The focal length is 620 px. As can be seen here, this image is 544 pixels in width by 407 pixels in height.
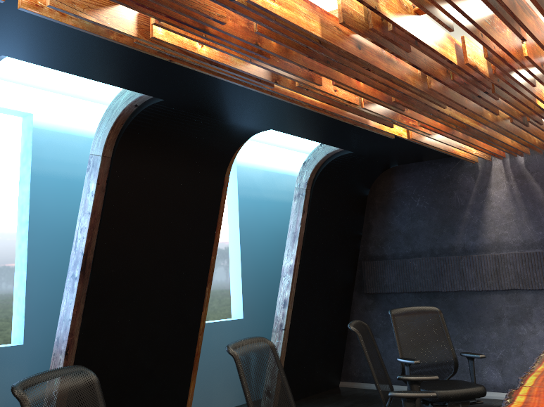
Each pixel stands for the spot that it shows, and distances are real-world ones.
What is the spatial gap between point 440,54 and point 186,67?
5.70 ft

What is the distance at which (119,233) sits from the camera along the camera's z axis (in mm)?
5584

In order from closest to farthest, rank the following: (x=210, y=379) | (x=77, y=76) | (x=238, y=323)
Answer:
(x=77, y=76), (x=210, y=379), (x=238, y=323)

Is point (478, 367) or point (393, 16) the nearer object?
point (393, 16)

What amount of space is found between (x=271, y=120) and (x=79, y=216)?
199cm

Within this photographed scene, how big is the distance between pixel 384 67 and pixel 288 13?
120 centimetres

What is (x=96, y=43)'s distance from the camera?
148 inches

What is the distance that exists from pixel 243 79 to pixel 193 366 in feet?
11.7

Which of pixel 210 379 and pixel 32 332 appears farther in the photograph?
pixel 210 379

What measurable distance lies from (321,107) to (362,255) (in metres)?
4.51

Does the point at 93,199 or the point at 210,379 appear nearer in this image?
the point at 93,199

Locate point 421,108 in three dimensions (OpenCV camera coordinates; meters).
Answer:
(1.28, -0.82, 5.32)

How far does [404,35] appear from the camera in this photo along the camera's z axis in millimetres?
3687

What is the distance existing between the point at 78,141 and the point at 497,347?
18.7 ft

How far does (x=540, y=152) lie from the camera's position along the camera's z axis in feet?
25.5

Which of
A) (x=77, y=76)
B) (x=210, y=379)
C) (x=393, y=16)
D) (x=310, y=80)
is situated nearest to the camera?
(x=393, y=16)

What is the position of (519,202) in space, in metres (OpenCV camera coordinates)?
(3.14, -0.04, 8.08)

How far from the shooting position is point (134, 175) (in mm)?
5604

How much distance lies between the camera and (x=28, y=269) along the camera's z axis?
19.5 feet

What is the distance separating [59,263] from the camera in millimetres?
6245

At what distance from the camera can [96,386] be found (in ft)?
8.82

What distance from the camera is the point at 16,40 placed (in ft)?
11.9

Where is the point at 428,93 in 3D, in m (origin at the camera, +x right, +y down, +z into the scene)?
(1.25, -0.88, 4.91)
